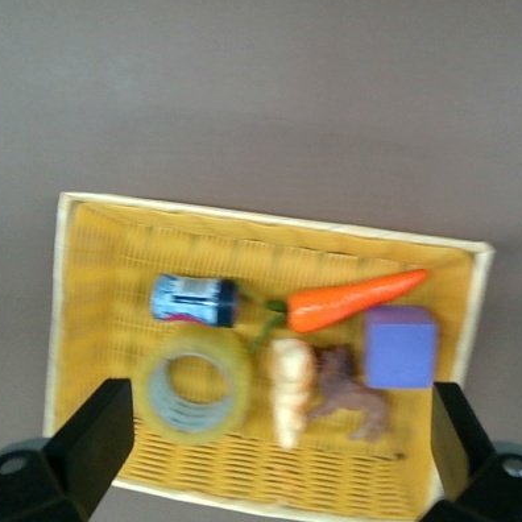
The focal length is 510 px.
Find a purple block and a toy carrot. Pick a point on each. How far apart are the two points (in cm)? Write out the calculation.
Purple block: pixel (401, 331), depth ≈ 46.7 cm
Toy carrot: pixel (313, 310), depth ≈ 49.3 cm
Difference across the image ≈ 8.2 cm
Depth difference = 49.3 - 46.7 = 2.6 cm
Straight-line distance = √(difference across the image² + depth difference²) = √(8.2² + 2.6²) = 8.6 cm
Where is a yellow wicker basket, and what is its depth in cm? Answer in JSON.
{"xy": [116, 241], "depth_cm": 52.1}
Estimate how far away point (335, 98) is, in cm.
50.9
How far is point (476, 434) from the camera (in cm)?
11.8
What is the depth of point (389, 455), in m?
0.533
